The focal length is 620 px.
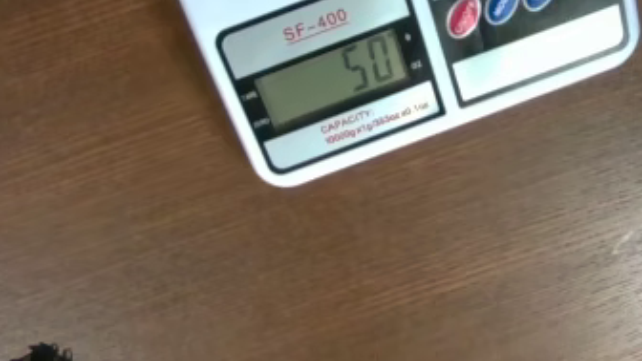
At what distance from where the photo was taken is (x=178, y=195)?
0.825 ft

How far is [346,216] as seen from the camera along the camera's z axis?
0.254m

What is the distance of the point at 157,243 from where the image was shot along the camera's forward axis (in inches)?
10.08

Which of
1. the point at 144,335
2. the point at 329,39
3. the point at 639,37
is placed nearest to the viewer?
the point at 329,39

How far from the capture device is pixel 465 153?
0.248m

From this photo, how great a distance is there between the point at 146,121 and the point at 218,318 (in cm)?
8.6

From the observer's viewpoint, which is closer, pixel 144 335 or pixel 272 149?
pixel 272 149

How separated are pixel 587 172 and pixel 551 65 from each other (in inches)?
2.15

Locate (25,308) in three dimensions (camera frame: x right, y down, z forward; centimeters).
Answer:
(-11.9, 5.2, 26.2)

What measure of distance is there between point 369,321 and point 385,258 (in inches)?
1.15

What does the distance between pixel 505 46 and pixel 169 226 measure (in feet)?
0.484

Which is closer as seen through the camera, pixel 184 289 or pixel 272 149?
pixel 272 149

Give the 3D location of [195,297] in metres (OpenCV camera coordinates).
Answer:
(-0.051, 0.048, 0.262)

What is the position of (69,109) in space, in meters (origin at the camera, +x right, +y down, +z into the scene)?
(-0.094, -0.027, 0.243)

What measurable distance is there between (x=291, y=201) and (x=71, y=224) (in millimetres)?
87

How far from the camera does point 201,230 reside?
255mm

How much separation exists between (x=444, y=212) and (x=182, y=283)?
0.111 m

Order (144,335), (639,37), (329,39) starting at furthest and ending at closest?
1. (144,335)
2. (639,37)
3. (329,39)

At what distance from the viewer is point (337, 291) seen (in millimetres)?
262

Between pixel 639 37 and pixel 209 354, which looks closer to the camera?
pixel 639 37

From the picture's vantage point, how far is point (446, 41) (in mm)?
218

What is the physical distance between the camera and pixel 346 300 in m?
0.263

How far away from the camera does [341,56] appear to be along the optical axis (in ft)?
0.716
